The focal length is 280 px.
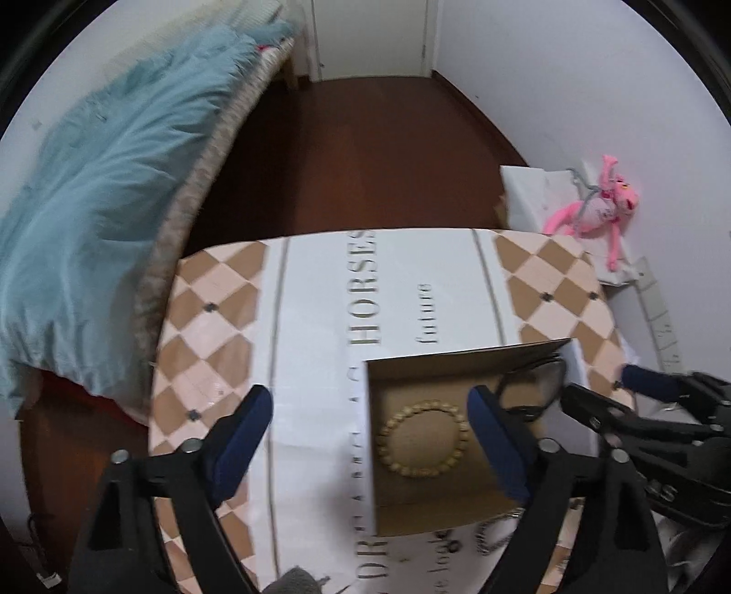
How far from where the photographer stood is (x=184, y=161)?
367 mm

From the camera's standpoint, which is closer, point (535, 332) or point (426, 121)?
point (535, 332)

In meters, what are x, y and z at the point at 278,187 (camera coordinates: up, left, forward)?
(0.498, 0.355, 1.020)

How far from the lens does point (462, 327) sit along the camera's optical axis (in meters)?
0.269

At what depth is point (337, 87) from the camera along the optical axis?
151.8 centimetres

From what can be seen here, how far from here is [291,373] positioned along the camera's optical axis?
253 mm

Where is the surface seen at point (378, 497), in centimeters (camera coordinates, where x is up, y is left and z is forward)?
(-16.0, -1.0, 20.2)

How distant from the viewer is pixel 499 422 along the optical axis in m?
0.085

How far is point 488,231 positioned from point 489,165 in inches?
41.19

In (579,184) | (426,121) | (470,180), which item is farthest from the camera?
(426,121)

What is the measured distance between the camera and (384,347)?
0.860ft

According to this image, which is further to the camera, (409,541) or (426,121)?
(426,121)

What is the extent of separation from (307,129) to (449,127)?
0.762m

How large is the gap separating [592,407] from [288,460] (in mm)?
234

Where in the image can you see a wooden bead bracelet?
(422, 439)

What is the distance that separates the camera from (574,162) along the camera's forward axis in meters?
0.687

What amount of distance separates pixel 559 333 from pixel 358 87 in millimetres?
2046

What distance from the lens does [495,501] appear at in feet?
0.532
